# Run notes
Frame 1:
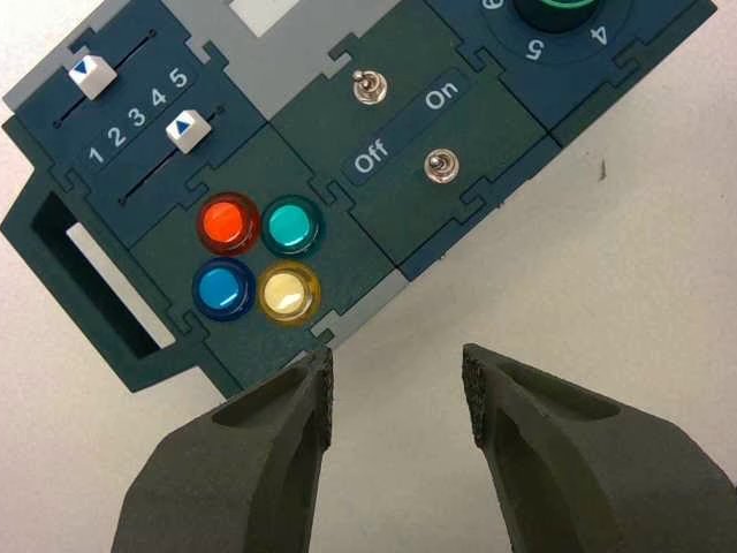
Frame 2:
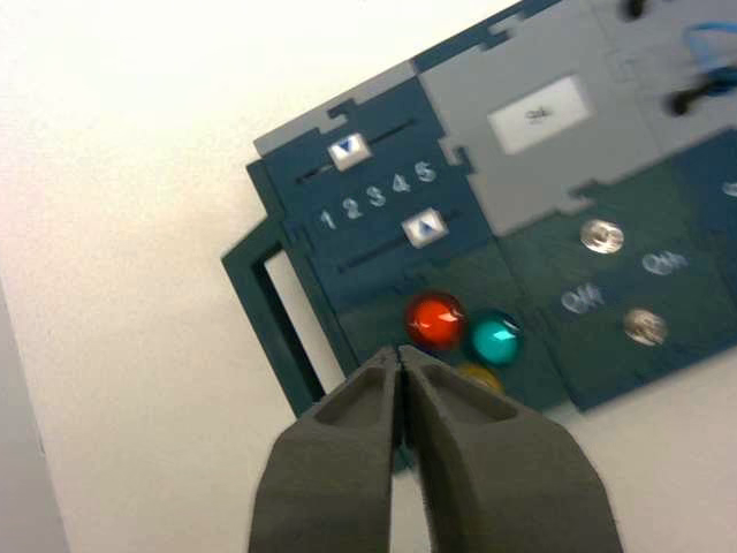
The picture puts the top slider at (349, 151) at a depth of 27.4 cm.
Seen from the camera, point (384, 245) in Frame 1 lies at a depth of 25.0 cm.
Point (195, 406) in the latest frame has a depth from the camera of 38.6 cm.
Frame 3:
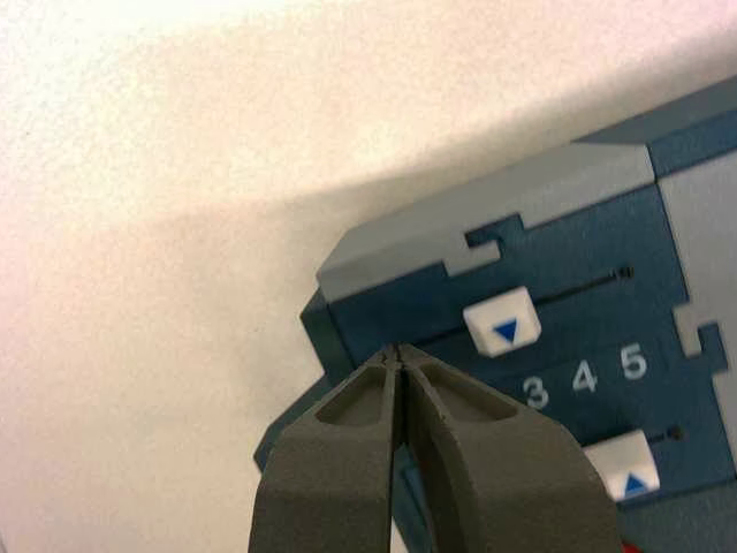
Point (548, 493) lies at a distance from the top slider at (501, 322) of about 7.6 cm.
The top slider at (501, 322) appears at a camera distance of 14.2 cm.
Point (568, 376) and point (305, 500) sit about 10.8 cm from each other.
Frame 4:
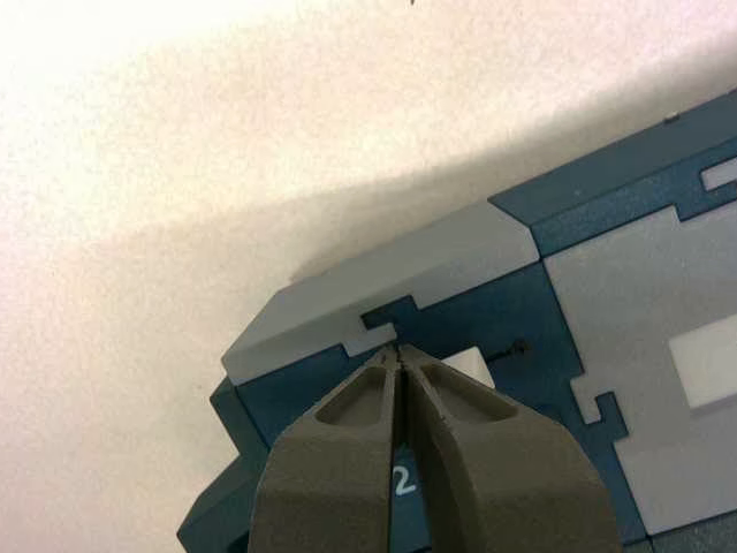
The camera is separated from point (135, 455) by 26.7 cm.
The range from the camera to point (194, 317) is 24.4 cm.
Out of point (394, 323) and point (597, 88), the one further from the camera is point (597, 88).
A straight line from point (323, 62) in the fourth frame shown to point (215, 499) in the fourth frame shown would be 17.6 cm long.
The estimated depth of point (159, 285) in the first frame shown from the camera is 25.7 cm.
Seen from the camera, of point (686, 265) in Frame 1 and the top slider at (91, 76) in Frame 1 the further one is point (686, 265) in Frame 1.
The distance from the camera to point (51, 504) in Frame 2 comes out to 39.9 cm.
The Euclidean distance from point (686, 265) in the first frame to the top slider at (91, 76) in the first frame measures 36.4 cm.
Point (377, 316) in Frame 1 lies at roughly 33.5 cm from the camera.
